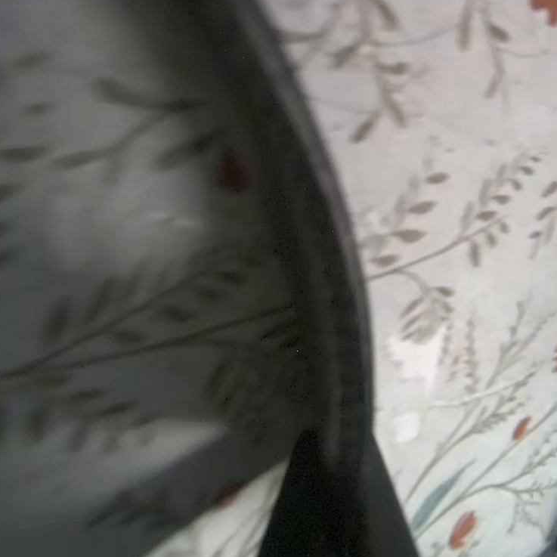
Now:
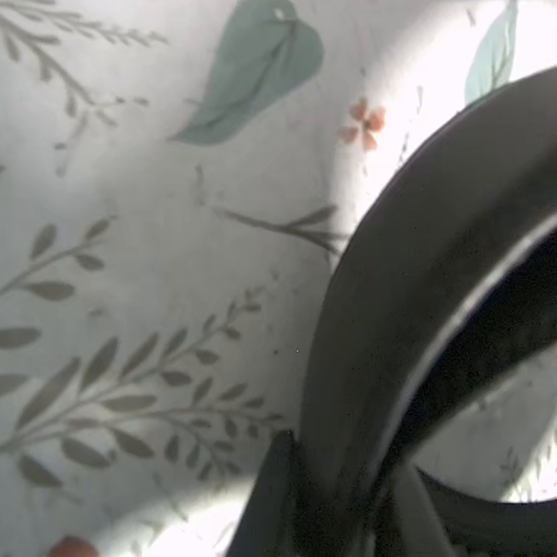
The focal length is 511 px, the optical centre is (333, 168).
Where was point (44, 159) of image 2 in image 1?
moved
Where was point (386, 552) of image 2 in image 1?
on the gripper
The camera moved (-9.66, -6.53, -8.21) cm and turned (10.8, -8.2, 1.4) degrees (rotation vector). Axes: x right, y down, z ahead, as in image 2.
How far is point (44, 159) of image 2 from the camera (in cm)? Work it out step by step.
Same point in image 1: it moved, so can't triangulate
Depth ≈ 8.4 cm
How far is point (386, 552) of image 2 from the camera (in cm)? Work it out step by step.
Same point in image 1: it moves with the camera, so can't triangulate
Depth ≈ 7.3 cm
